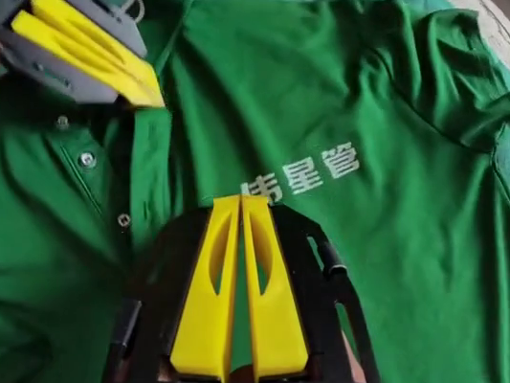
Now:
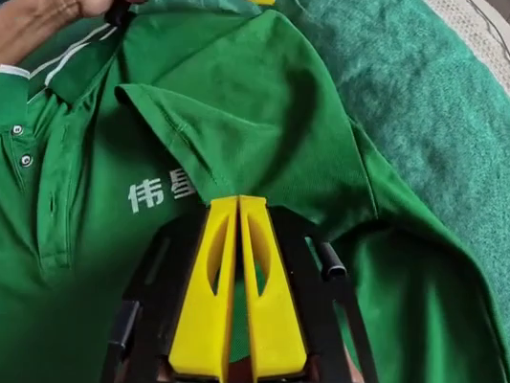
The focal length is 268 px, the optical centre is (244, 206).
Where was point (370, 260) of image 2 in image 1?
[460, 238]
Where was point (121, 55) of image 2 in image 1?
[183, 41]
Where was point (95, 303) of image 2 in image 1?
hidden
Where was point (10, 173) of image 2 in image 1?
[63, 177]
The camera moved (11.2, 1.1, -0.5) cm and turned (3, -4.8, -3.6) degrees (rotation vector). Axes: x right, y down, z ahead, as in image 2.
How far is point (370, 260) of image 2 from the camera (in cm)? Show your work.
In image 1: (460, 238)
Lens distortion: too large to triangulate
Estimated depth ≈ 17.5 cm
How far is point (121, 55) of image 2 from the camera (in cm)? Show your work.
In image 1: (183, 41)
Lens distortion: too large to triangulate
Estimated depth ≈ 25.3 cm
